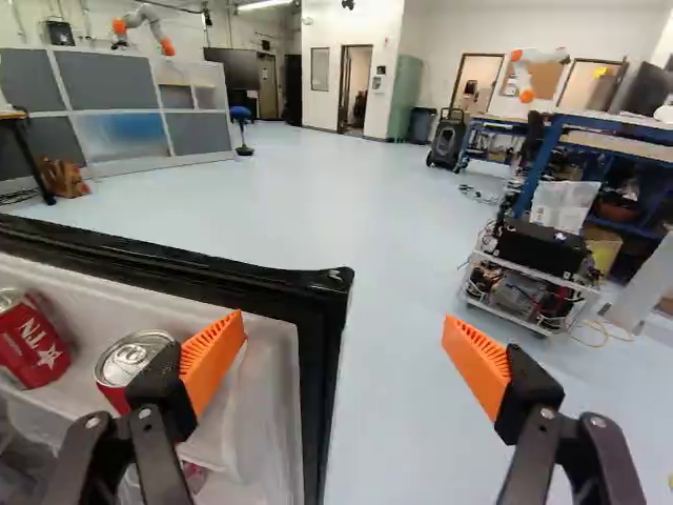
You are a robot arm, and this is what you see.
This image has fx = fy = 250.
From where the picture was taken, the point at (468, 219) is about 259 cm away.
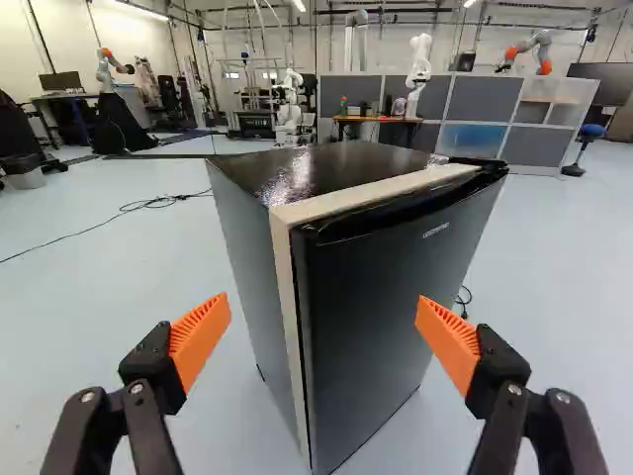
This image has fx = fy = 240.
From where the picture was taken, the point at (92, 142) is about 437 cm away.
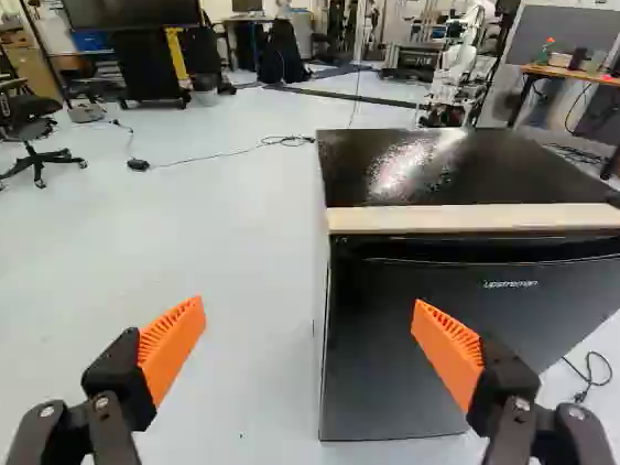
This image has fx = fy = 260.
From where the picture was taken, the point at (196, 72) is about 393 cm away.
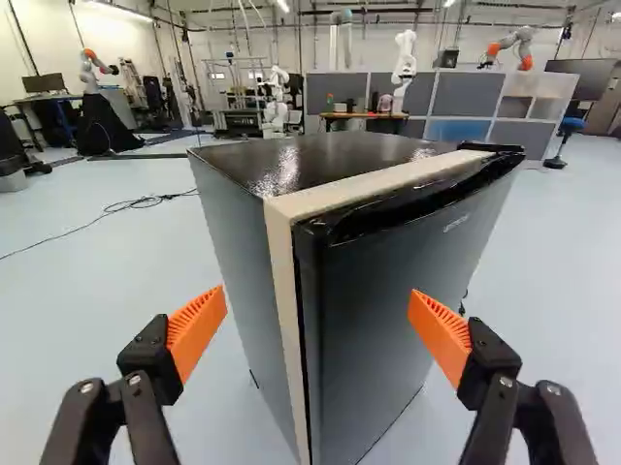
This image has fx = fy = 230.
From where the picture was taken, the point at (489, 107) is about 310 cm away.
